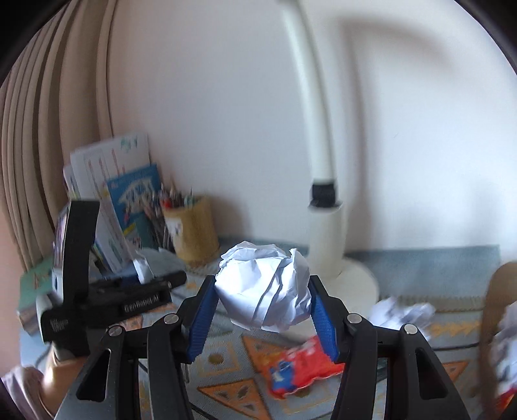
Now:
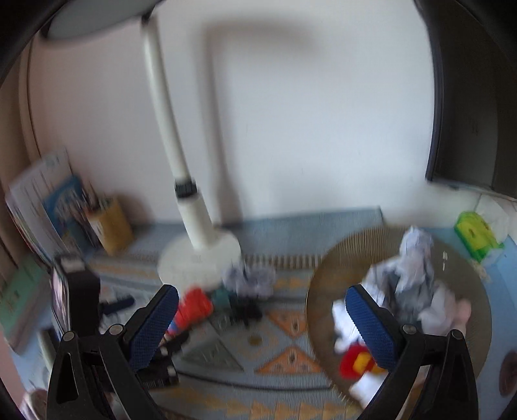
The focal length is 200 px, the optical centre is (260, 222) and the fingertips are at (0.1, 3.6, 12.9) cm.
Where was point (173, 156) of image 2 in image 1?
[318, 151]
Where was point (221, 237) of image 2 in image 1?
[348, 268]
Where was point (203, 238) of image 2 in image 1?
[330, 264]
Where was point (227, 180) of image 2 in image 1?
[364, 196]
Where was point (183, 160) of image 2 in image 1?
[330, 158]
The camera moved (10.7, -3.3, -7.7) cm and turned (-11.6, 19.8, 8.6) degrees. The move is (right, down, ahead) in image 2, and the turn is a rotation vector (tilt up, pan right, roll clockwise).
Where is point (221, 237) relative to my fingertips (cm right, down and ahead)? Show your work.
In image 1: (348, 268)
Lens distortion: too large to triangulate
Depth by eye ≈ 37.6 cm
Right of the camera = (x − centre x) × depth ÷ focal length = (221 − 260) × 37.6 ÷ 200 = -7.3 cm
Down from the camera = (y − centre y) × depth ÷ focal length = (237 − 222) × 37.6 ÷ 200 = 2.8 cm
Offset = (right, down, depth) − fingertips = (-7.3, 2.8, 37.6) − (0.1, 3.6, 12.9) = (-7.4, -0.8, 24.7) cm
Between the fingers? no
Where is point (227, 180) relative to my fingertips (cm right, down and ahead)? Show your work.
In image 1: (364, 196)
Lens distortion: too large to triangulate
Depth by eye ≈ 36.3 cm
Right of the camera ≈ -6.1 cm
Down from the camera ≈ -7.9 cm
Offset = (right, down, depth) − fingertips = (-6.1, -7.9, 36.3) − (0.1, 3.6, 12.9) = (-6.2, -11.5, 23.4) cm
Between the fingers? no
